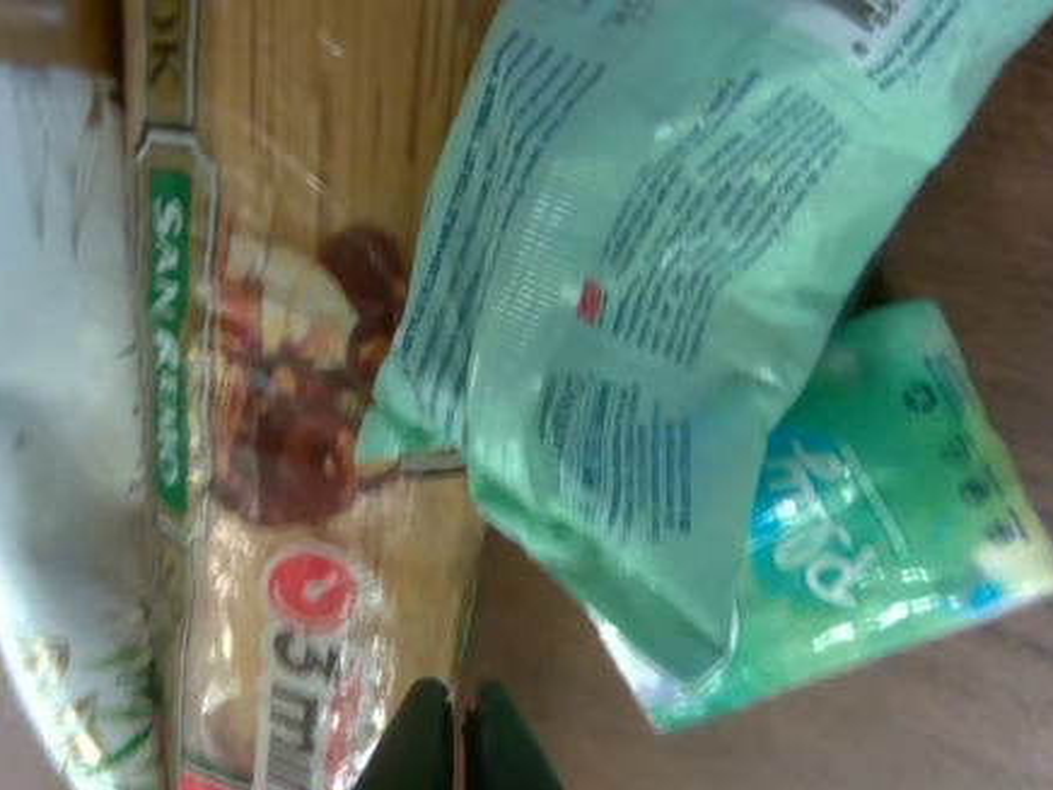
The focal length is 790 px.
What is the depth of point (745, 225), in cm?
10.6
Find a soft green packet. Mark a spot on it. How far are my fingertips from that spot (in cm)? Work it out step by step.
Where the fingertips would meet: pixel (452, 720), depth ≈ 9.5 cm
Soft green packet: pixel (699, 141), depth ≈ 10.2 cm
Forward = object depth − fingertip depth = 10.2 − 9.5 = 0.7 cm
Right of the fingertips ≈ 3.2 cm
Down from the fingertips ≈ -7.3 cm
Straight-line distance = √(forward² + right² + down²) = √(0.7² + 3.2² + (-7.3)²) = 8.0 cm
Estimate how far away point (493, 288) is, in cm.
10.9
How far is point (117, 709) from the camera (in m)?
0.175
